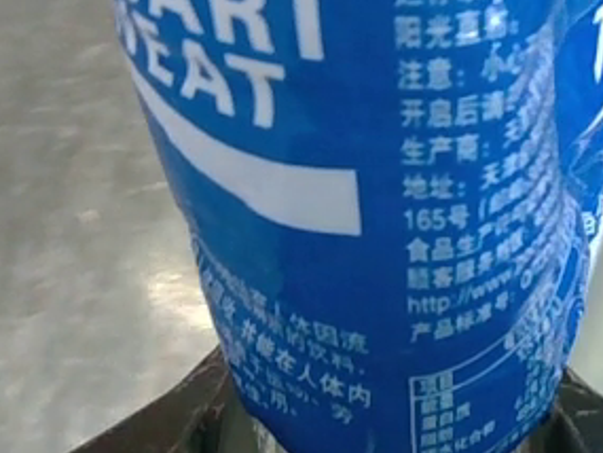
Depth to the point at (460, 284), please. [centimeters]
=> 6.8 centimeters
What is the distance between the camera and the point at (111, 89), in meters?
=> 0.415 meters
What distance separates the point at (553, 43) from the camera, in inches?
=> 2.5 inches
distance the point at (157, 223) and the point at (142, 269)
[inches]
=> 0.9 inches
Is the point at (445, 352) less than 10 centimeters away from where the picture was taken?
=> yes
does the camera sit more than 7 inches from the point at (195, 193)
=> no
